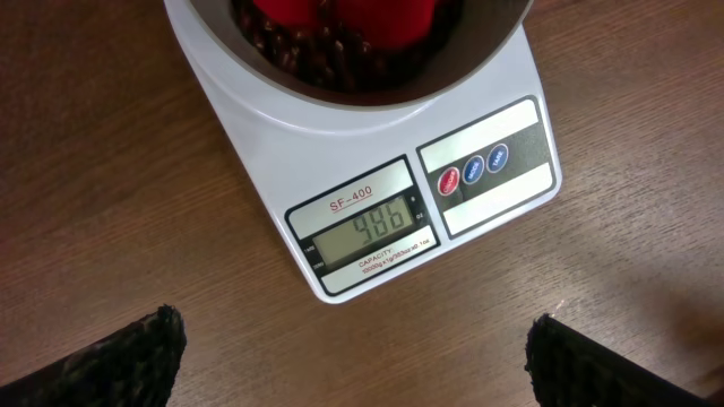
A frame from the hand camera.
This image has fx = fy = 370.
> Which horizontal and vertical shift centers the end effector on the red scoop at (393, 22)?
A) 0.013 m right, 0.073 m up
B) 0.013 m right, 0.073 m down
A
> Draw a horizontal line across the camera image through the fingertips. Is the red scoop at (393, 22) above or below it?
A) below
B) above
B
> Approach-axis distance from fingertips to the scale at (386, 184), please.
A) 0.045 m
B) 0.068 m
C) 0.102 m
C
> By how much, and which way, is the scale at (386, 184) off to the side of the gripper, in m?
0.012 m right.
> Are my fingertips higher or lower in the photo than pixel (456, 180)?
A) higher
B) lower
B
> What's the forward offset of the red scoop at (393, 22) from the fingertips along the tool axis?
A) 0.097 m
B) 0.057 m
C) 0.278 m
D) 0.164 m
A
